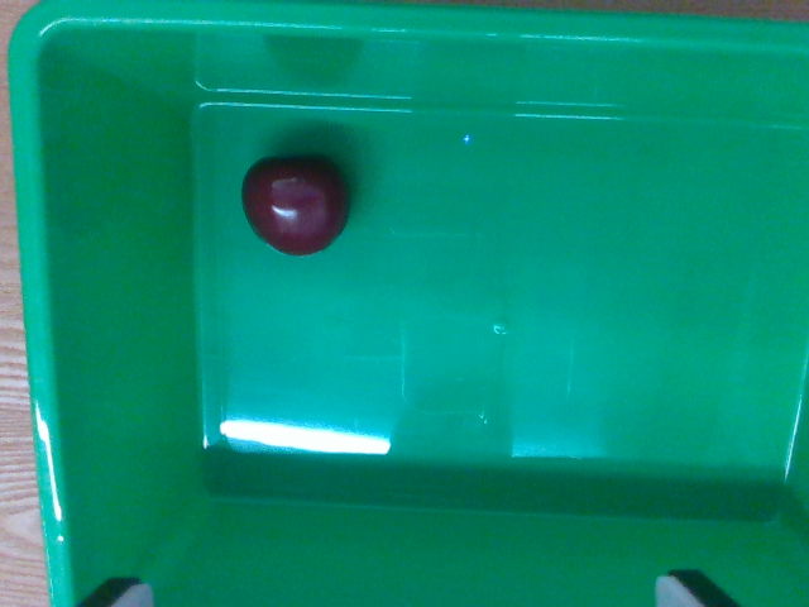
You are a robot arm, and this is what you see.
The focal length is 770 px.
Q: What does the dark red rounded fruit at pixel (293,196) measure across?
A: Maybe 2.0in.
